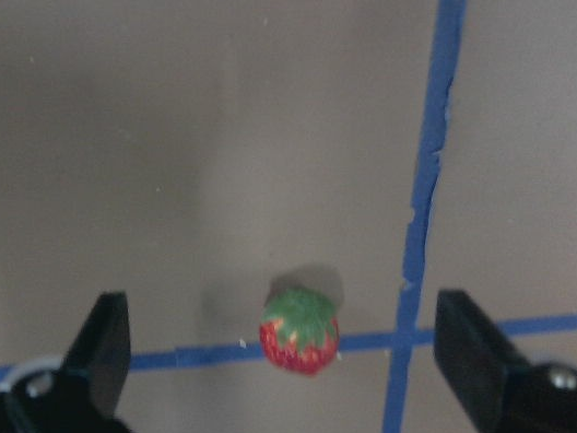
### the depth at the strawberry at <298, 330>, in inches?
roughly 7.5 in

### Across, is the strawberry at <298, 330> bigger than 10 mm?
yes

